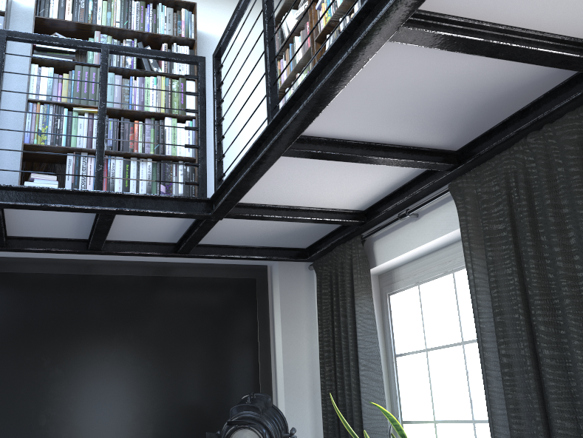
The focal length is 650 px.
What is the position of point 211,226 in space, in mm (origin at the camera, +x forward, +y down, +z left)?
(3557, 41, 434)

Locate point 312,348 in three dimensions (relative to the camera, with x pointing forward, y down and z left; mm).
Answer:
(4319, 841, -133)

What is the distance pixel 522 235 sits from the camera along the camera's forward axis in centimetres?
242

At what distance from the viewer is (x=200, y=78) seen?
3.53 metres

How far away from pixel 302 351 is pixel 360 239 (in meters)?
1.04

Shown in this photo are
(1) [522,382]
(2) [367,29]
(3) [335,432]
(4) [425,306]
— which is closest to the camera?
(2) [367,29]

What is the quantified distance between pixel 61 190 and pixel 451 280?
6.32 ft

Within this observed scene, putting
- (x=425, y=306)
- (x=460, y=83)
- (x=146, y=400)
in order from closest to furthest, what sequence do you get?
(x=460, y=83)
(x=425, y=306)
(x=146, y=400)

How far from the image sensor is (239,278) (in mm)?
4398

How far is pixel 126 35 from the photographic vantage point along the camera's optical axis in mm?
4215

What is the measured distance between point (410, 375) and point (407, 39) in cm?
219

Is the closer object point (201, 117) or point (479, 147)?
point (479, 147)

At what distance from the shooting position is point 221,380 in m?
4.17

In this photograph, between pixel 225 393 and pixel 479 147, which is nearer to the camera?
pixel 479 147

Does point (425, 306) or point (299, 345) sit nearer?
point (425, 306)

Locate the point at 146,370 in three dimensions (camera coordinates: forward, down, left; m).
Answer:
(4.03, 0.92, 0.88)

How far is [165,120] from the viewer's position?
4.10 metres

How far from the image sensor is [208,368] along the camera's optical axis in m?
4.16

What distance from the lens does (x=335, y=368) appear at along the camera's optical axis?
3.82m

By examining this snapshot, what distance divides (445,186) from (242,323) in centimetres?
183

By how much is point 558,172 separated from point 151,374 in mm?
2735

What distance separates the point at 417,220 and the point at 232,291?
1.55 m

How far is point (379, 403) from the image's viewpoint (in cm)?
342
